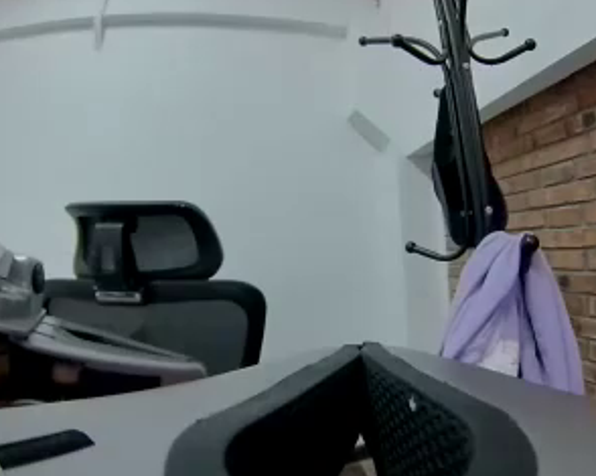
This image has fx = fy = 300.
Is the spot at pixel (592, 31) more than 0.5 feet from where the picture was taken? Yes
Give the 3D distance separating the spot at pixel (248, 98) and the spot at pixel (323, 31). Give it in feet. Roughly 1.7 feet
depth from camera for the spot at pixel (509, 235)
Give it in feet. Roughly 1.1 feet
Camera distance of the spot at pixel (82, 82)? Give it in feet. Roughly 4.0 feet
